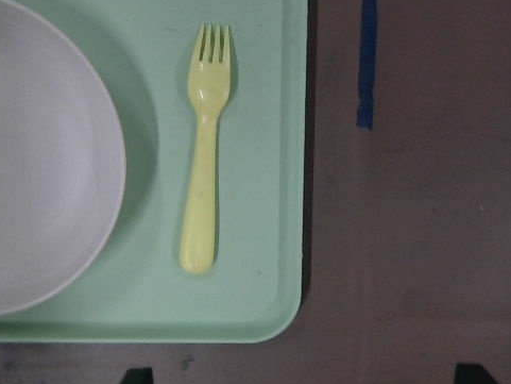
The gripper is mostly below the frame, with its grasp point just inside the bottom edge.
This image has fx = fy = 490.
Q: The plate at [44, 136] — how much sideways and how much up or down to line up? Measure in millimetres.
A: 153mm left, 83mm up.
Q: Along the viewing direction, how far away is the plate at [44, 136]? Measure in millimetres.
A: 311mm.
